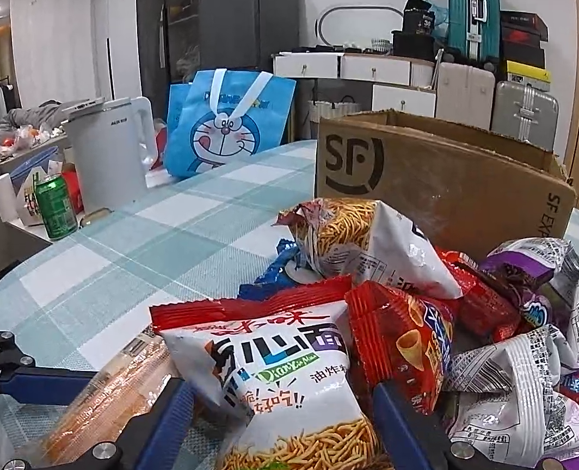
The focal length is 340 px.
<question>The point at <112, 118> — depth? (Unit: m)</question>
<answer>0.596 meters</answer>
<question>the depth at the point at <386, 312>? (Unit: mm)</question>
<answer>122 millimeters</answer>
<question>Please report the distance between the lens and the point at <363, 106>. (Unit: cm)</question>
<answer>224.8 centimeters</answer>
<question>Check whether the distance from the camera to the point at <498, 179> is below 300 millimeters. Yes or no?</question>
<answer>yes</answer>
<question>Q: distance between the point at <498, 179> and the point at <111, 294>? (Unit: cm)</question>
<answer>30.9 centimeters</answer>
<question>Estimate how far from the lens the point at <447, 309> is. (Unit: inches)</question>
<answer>6.1 inches</answer>
